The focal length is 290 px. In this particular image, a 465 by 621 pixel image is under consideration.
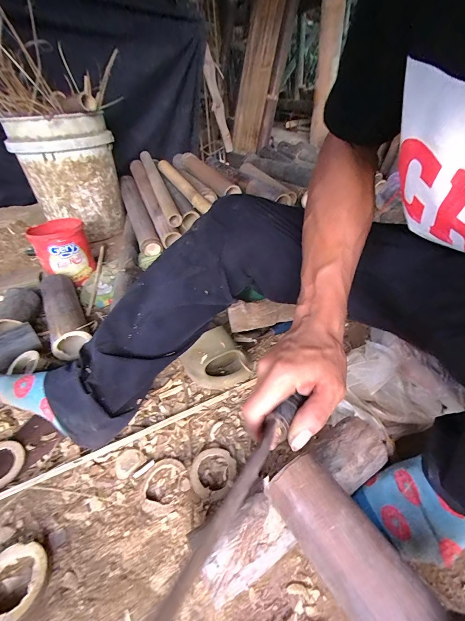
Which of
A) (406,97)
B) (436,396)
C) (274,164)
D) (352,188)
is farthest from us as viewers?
(274,164)

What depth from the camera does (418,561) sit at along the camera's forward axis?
1.100 feet

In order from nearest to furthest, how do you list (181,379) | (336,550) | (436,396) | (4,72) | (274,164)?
(336,550)
(436,396)
(181,379)
(4,72)
(274,164)

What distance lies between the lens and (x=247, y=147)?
203.3 centimetres

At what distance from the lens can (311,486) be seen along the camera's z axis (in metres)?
0.296

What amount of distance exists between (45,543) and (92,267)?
64.0 centimetres

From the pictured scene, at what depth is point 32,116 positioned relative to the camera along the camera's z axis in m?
0.743

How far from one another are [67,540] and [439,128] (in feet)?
1.927

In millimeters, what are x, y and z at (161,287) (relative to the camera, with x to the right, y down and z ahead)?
(-120, -39, 494)

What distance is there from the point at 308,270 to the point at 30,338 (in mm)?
558

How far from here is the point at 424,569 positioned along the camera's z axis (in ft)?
1.089

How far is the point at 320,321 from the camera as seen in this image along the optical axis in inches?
11.07

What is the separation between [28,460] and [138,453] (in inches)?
6.55

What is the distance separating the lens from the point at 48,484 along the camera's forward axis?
414mm

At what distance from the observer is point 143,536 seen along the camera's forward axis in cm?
37.1

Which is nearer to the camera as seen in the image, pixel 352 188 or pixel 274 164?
pixel 352 188

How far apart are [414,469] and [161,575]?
33.0 cm

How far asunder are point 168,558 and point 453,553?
1.077 feet

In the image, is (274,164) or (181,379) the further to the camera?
(274,164)

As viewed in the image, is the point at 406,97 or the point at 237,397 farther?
the point at 237,397

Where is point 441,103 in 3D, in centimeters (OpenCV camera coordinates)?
(14.7, -14.5, 20.5)

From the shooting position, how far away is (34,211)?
116.2 cm

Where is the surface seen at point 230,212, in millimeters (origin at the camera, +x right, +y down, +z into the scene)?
(-3, -159, 473)
